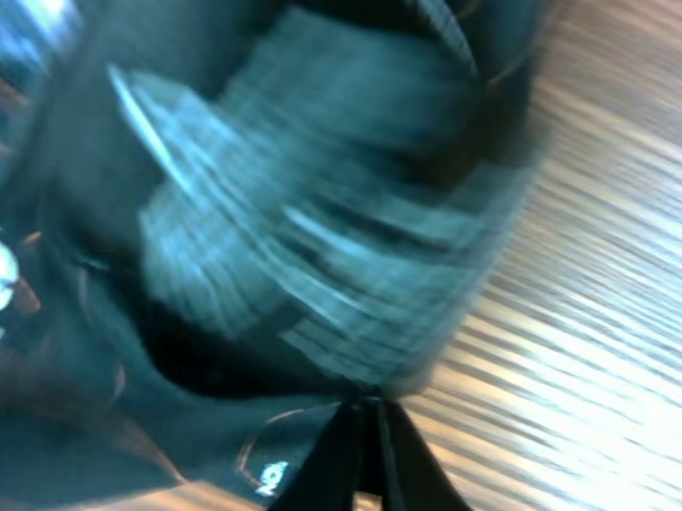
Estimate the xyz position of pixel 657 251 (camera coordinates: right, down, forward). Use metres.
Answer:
(0.069, -0.001, 0.096)

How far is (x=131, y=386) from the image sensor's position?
0.422ft

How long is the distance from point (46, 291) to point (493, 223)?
0.367ft

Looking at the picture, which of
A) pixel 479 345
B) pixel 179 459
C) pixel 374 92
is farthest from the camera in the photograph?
pixel 179 459

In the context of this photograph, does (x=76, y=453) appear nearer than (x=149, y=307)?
No

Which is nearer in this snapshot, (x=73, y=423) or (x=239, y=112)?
(x=239, y=112)

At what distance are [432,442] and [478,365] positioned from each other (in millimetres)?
30

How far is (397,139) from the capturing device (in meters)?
0.09

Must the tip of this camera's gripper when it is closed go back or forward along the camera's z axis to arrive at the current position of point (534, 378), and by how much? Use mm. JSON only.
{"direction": "forward", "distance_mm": 20}

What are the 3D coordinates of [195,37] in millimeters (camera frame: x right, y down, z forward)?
(-29, -43, 93)

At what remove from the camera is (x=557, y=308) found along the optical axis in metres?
0.11

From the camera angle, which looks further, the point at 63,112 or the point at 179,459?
the point at 179,459

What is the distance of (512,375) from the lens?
0.380ft

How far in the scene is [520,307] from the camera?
4.24 inches

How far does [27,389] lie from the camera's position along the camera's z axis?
0.438ft

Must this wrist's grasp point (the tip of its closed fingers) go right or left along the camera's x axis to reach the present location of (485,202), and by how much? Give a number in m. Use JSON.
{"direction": "right", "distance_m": 0.025}

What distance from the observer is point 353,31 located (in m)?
0.09

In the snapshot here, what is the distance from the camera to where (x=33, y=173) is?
0.362ft

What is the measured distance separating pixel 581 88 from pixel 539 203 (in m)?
0.02

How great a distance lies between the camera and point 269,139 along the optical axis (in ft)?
0.32

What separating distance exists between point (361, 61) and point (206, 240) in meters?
0.05

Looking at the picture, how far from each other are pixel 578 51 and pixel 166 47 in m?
0.08

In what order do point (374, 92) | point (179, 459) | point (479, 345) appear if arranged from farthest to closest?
point (179, 459), point (479, 345), point (374, 92)

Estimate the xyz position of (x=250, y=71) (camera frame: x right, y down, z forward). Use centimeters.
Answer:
(-1.8, -3.7, 9.4)

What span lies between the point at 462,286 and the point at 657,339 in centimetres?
4.9

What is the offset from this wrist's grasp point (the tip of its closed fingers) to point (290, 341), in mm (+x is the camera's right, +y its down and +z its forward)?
(-18, -13, 21)

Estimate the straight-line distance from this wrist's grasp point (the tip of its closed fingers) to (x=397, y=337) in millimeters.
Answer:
24
